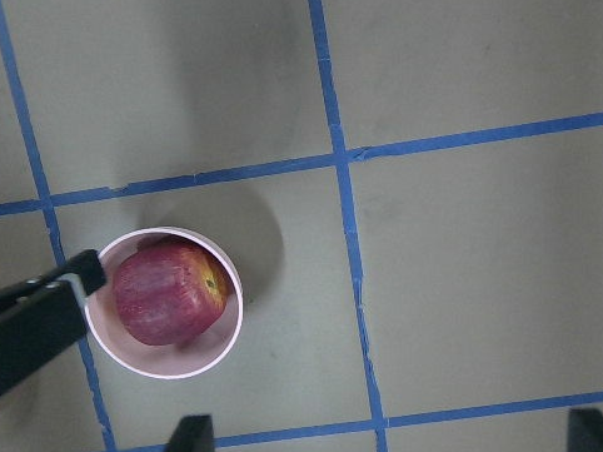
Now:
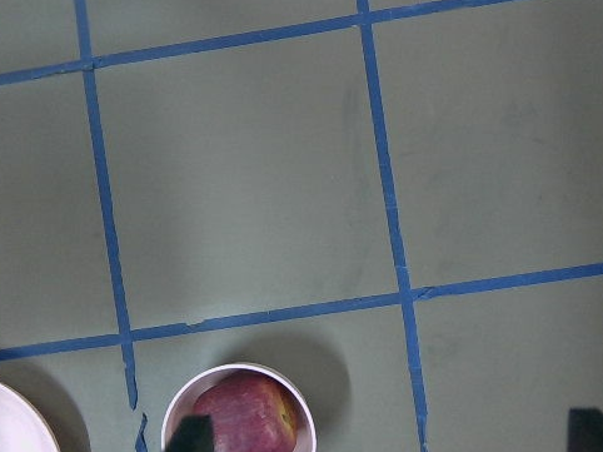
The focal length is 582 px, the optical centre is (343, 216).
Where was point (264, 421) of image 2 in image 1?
[184, 288]
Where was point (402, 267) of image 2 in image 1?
[336, 126]
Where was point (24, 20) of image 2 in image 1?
out of view
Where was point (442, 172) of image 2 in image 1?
[380, 17]
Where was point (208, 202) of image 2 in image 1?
[120, 54]
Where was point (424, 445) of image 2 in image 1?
[360, 307]
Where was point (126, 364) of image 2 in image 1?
[50, 230]
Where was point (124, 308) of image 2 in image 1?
[41, 172]
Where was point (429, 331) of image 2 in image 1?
[365, 193]
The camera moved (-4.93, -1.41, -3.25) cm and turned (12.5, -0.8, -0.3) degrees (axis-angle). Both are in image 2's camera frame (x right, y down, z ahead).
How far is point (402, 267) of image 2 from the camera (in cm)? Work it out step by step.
Match in image 1: (336, 126)
Lens distortion: small
With the camera's turn undone = (336, 126) rotated by (-12.5, 0.8, 0.3) degrees = (344, 254)
Parallax in x = 344 - 402 = -58 px
Pixels from centre = 344 - 343 = 1 px
Depth = (focal length * move right - pixels from centre * move ahead) / parallax = (582 * (-4.93) - 1 * (-3.25)) / (-58) = (-2869.26 - (-3.25)) / (-58) = -2866.01 / (-58) = 49.4 cm
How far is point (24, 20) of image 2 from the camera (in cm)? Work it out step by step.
Match in image 1: out of view, so can't triangulate
Estimated depth ~ 50.3 cm
